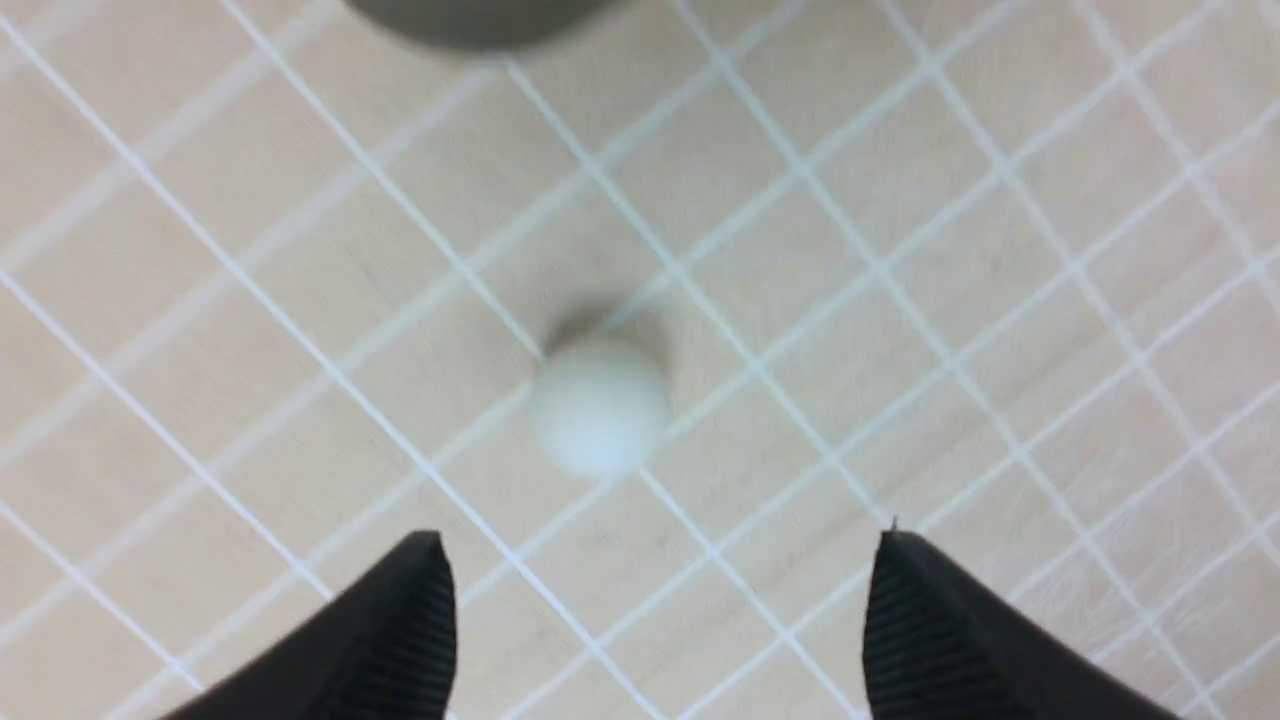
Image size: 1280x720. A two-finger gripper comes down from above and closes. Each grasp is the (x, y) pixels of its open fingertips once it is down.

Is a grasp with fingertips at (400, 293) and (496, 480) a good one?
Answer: No

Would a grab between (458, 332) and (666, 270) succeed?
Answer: No

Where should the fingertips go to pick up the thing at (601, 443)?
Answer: [[493, 431], [695, 364]]

